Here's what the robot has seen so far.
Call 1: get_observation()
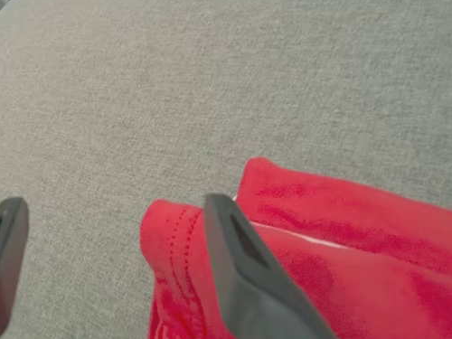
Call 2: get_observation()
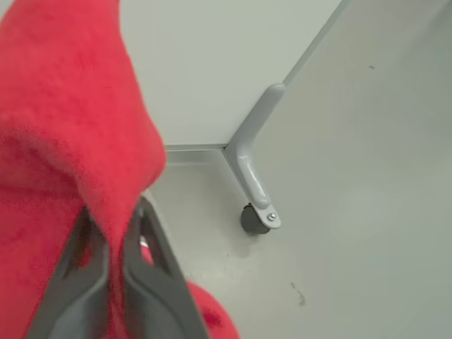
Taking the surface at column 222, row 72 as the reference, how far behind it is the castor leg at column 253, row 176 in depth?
13.0 centimeters
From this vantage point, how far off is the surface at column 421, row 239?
120.6 centimeters
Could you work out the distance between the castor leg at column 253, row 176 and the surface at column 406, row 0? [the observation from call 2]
194.7 centimeters
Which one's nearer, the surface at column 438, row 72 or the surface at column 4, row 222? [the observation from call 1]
the surface at column 4, row 222
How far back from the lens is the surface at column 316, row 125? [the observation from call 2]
134.0 centimeters
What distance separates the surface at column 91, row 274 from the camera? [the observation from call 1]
22.1 centimeters
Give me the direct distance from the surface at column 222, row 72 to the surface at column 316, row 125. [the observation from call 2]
59.2 centimeters
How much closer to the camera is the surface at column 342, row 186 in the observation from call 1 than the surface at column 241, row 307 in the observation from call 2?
65.3 centimeters
